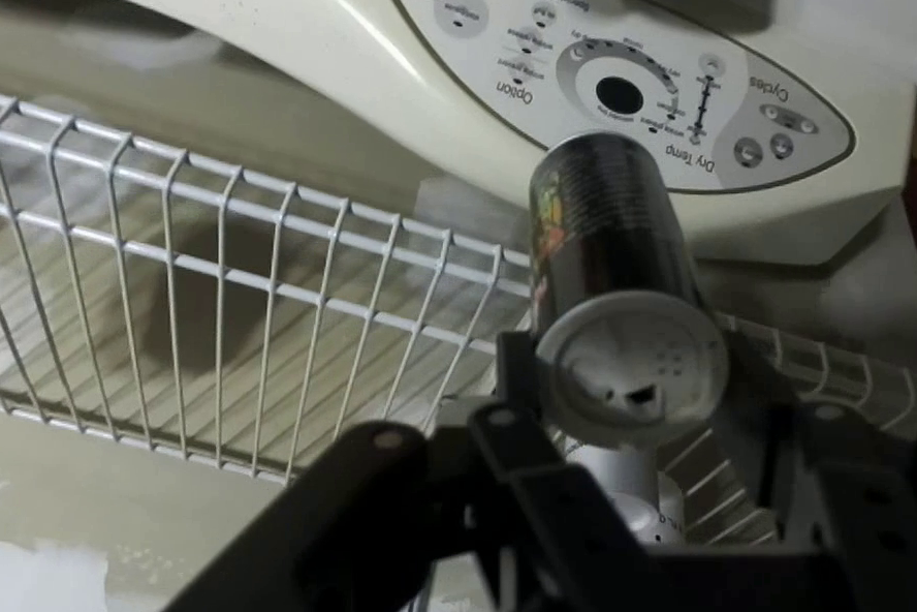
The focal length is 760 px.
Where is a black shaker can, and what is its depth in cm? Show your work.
Position in the image: (632, 352)
Edge pixels: (532, 302), (694, 279)
Size in the image = √((694 - 532)² + (302 - 279)²) = 164 px
Actual size ≈ 3.4 cm
Distance from the camera = focal length · actual size / size in the image = 760 · 3.4 / 164 = 15.8 cm
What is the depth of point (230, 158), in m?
0.783
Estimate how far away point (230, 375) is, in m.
0.638
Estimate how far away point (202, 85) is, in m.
0.825
